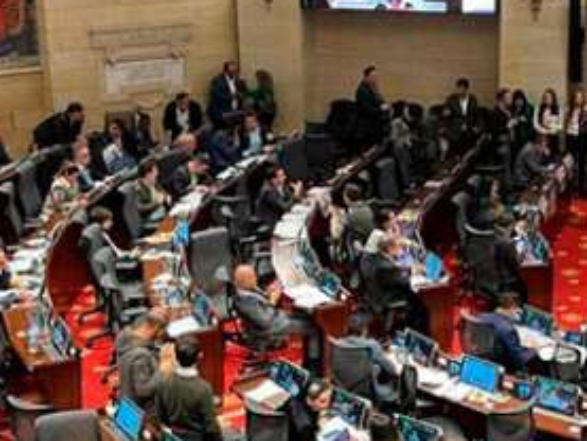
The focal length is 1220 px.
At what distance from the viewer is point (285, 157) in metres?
16.6

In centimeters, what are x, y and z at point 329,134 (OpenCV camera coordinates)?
(54, -127, 1818)

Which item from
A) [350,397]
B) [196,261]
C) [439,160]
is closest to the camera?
[350,397]

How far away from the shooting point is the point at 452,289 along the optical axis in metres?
12.4

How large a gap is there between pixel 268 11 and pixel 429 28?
252 centimetres

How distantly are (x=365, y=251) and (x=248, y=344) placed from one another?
153cm

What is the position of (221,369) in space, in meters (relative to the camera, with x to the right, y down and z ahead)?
(-0.65, 1.37, 11.55)

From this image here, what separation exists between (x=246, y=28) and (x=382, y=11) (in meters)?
2.18

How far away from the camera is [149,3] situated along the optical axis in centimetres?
1877

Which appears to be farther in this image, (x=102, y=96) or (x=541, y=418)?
(x=102, y=96)

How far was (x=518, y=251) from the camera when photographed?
1297 centimetres

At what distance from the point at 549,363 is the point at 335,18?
10048 mm

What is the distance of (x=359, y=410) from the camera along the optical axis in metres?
8.96

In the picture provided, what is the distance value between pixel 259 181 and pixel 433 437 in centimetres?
777

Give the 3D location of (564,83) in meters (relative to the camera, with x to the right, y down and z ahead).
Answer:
(4.05, -2.04, 17.95)

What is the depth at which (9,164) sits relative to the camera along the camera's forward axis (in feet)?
52.9

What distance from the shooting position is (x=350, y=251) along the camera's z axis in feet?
43.0

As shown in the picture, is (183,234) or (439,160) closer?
(183,234)

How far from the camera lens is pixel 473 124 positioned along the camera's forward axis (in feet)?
56.9

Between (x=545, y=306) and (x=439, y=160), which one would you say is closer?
(x=545, y=306)

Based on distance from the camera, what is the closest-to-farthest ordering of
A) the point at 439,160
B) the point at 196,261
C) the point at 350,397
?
the point at 350,397 < the point at 196,261 < the point at 439,160

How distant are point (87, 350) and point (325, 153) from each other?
5.64m

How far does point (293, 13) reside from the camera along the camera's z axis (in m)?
19.0
